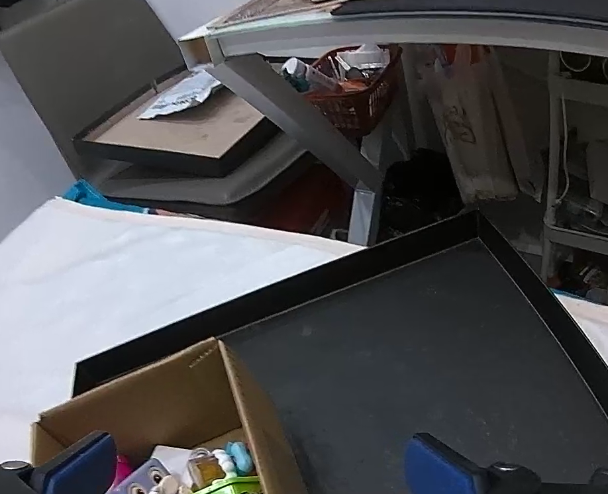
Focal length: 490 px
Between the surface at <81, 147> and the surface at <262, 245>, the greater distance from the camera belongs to the surface at <81, 147>.
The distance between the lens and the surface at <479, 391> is 0.326 m.
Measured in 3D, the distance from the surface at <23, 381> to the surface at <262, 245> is 0.300 m.
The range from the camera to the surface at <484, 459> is 0.287 m.
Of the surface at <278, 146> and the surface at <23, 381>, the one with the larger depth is the surface at <278, 146>.
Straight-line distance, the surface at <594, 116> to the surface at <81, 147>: 0.881 m.
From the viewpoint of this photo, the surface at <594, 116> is 0.705 m away.
